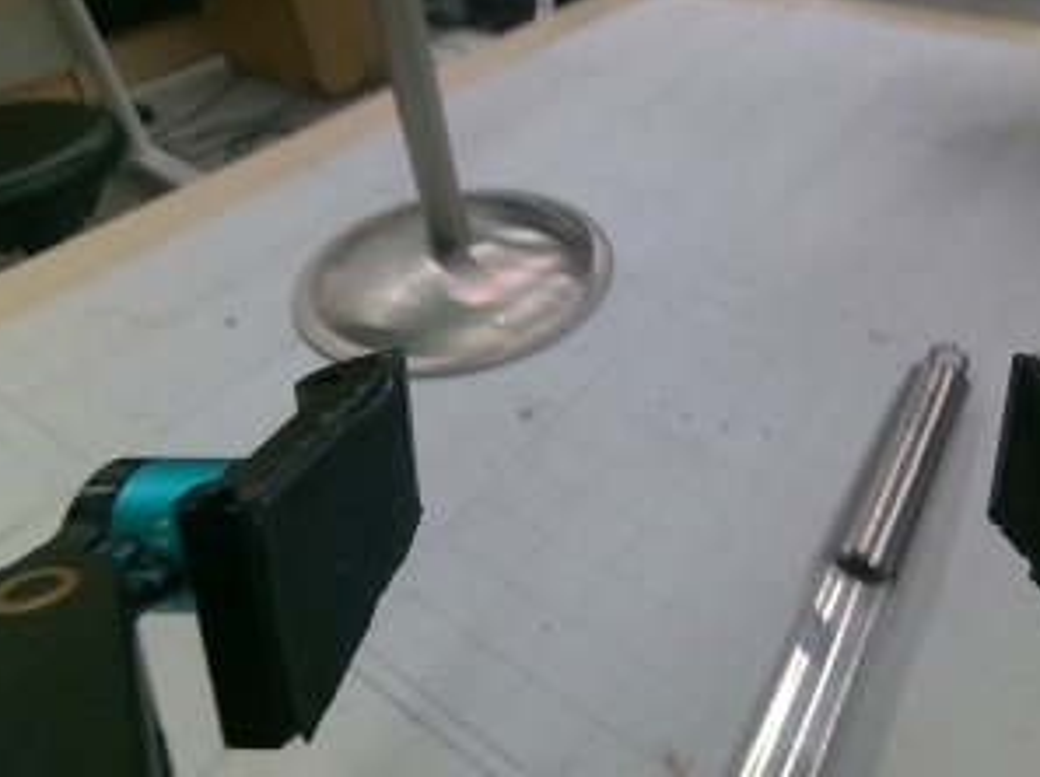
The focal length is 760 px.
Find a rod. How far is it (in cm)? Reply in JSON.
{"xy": [873, 523], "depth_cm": 24.1}
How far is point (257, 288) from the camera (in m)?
0.357
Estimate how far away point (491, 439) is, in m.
0.280
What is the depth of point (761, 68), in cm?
53.7
